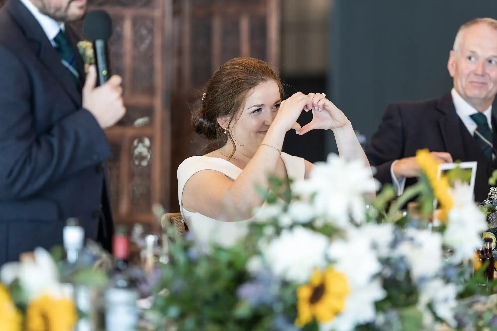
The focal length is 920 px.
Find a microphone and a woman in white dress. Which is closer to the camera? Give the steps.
Microphone: at (99, 40), depth ≈ 203.7 cm
Woman in white dress: at (249, 147), depth ≈ 229.7 cm
Depths: 203.7 < 229.7
Closer: microphone
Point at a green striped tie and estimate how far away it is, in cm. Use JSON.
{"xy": [66, 55], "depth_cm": 219.7}
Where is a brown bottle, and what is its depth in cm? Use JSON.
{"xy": [488, 259], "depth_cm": 192.7}
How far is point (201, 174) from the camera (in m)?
2.180
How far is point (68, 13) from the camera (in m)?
2.077
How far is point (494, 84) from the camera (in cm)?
265.6
